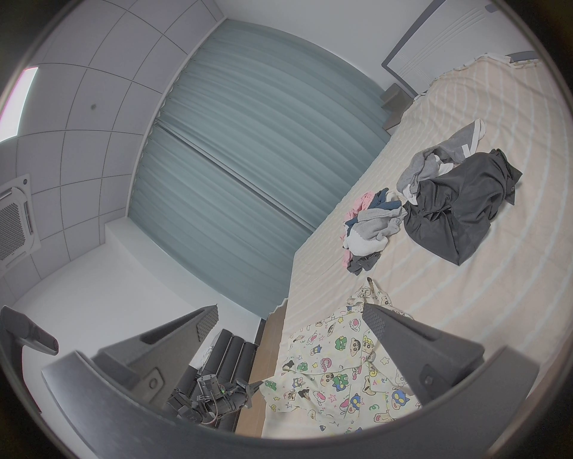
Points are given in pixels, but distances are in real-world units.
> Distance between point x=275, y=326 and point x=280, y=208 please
approx. 1.54 meters
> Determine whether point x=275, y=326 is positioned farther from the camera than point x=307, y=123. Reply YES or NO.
YES
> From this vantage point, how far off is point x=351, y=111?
approx. 1.26 meters
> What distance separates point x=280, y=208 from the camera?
approx. 1.64 meters
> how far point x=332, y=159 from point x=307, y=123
approx. 0.44 meters
